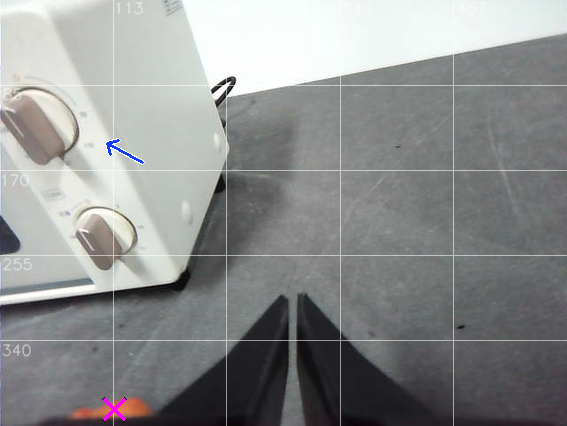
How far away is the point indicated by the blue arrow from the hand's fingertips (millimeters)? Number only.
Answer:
155
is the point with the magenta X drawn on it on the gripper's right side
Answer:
no
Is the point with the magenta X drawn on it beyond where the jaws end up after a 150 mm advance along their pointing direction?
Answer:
no
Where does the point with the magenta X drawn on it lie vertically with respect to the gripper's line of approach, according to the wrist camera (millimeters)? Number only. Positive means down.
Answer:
118
